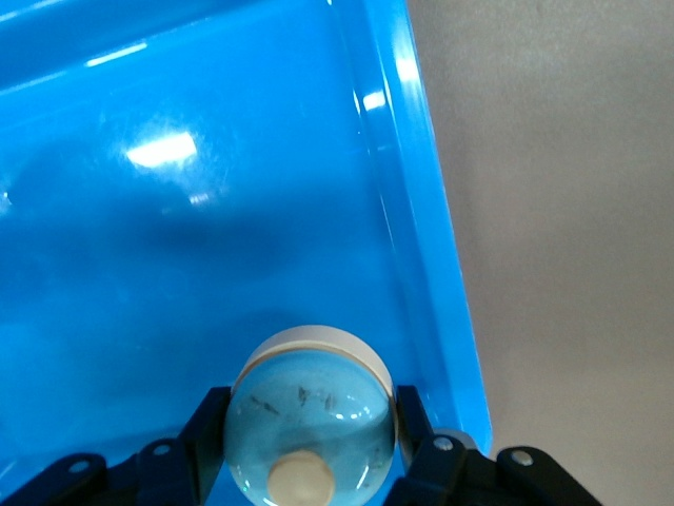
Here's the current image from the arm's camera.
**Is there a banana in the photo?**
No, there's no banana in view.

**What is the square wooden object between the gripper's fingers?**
The object between the fingers isn't square or wooden; it's rounded and shiny, with a pale rim.

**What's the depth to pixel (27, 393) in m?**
Approximately 0.238 m

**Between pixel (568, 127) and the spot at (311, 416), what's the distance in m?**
Approximately 0.163 m

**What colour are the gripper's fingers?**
Black.

